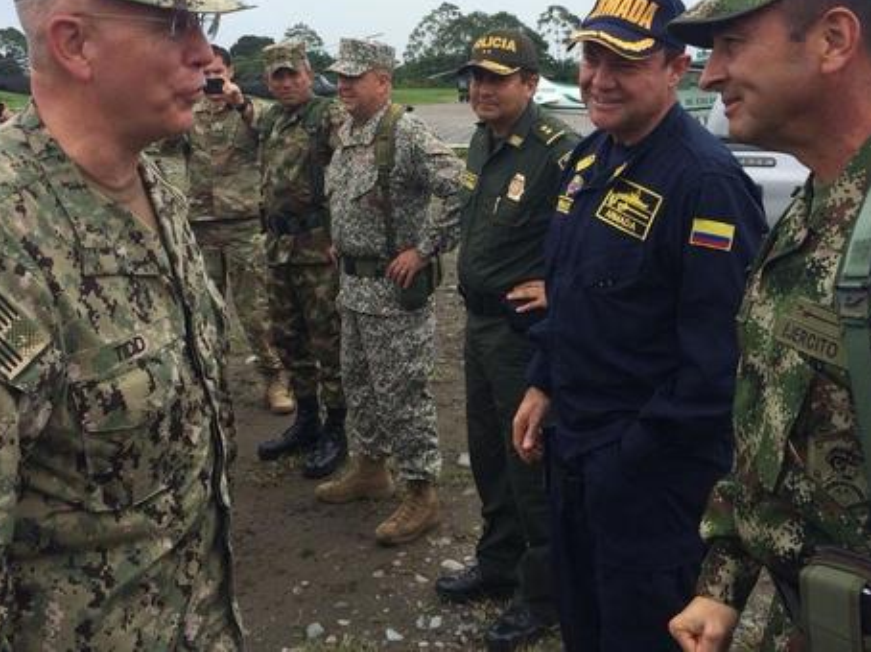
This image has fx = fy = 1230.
Prompt: Farther one, the tan combat boot near (357, 482) or the uniform trouser near (503, 466)?
A) the uniform trouser
B) the tan combat boot
Response: B) the tan combat boot

Prompt: What's the black combat boot near (329, 445)'s width?
A) 0.19 metres
B) 0.11 metres
Response: B) 0.11 metres

Prompt: If you measured the soldier in green camouflage uniform near (390, 286) with a tape, what would you get along its longest side?
A) 1.51 metres
B) 3.26 metres
Response: A) 1.51 metres

Prompt: How far is it from the black combat boot near (329, 445) over to the tan combat boot near (357, 482)?
A) 0.20 metres
B) 0.54 metres
C) 0.89 metres
D) 0.32 metres
Response: D) 0.32 metres

